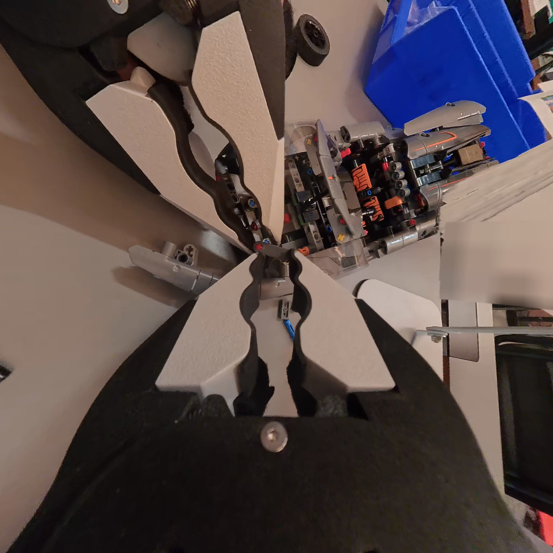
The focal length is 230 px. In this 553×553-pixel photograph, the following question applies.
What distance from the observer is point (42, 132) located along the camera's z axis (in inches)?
5.20

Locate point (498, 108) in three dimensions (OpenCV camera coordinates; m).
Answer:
(0.250, -0.189, 0.262)

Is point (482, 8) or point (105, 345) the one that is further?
point (482, 8)

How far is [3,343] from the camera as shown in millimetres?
114

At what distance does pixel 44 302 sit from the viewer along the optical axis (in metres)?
0.123

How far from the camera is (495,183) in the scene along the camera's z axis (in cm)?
15.7

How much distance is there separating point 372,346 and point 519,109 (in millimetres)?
586

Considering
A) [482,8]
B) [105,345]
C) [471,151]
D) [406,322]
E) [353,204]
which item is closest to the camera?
[105,345]

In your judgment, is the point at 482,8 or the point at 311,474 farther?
the point at 482,8

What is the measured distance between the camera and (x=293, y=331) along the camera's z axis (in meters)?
0.195

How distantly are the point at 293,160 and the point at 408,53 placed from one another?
219 millimetres

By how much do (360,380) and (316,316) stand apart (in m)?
0.027

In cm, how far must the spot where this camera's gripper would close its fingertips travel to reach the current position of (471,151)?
22.4

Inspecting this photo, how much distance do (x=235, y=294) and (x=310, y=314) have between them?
0.105ft

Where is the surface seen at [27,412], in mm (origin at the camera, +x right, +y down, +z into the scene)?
(-123, 67, 115)

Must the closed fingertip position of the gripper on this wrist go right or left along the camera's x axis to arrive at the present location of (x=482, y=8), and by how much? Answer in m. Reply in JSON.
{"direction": "right", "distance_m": 0.294}

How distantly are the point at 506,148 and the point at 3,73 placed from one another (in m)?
0.479

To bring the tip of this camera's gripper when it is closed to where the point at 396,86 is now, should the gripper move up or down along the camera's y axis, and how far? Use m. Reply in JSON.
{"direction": "up", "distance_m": 0.216}

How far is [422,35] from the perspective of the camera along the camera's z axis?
0.232 m

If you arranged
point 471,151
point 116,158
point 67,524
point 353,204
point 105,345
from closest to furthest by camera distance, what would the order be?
1. point 67,524
2. point 116,158
3. point 105,345
4. point 353,204
5. point 471,151

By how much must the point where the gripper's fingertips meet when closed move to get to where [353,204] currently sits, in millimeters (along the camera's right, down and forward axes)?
(61, -42, 33)

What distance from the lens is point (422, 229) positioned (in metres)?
0.232

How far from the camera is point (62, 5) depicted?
69mm

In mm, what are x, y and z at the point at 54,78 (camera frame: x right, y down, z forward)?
(-79, -70, 82)

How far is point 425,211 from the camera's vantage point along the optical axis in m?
0.218

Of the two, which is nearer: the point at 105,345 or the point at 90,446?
the point at 90,446

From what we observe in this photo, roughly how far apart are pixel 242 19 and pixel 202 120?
122mm
